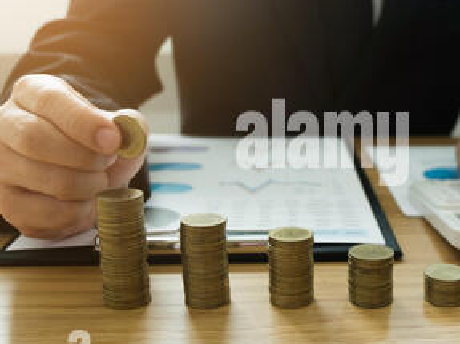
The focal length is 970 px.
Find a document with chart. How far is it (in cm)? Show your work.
Pixel: (249, 194)
Edge pixels: (18, 239), (367, 200)
Size in pixels = sqrt((367 - 18)**2 + (239 - 200)**2) = 351 px
True size ~ 21.7 cm
Distance = focal length * true size / size in pixels = 970 * 21.7 / 351 = 60.0 cm
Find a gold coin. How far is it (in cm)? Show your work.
Pixel: (130, 135)
Edge pixels: (124, 111), (135, 157)
Size in pixels = sqrt((135 - 124)**2 + (157 - 111)**2) = 47 px
True size ~ 2.4 cm
Distance = focal length * true size / size in pixels = 970 * 2.4 / 47 = 49.5 cm
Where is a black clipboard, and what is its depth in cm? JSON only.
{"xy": [175, 256], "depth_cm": 50.2}
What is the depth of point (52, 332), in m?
0.44
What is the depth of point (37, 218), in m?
0.51
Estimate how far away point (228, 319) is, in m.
0.45
